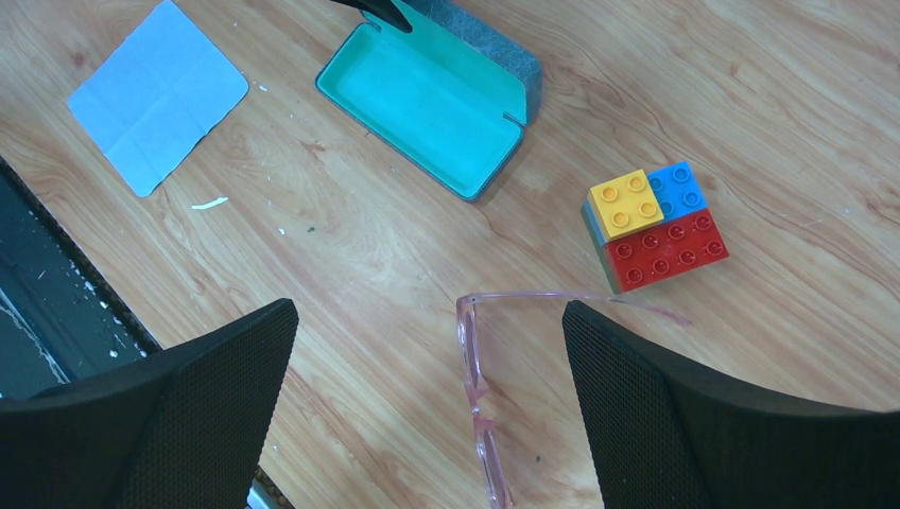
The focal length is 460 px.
For the next grasp on the pale blue cloth at pixel <167, 85>, shift left or shift right?
Answer: left
How far does the hand need to go straight ahead to be even with the pale blue cloth at pixel <167, 85>? (Unit: mm) Roughly is fine. Number only.
Answer: 290
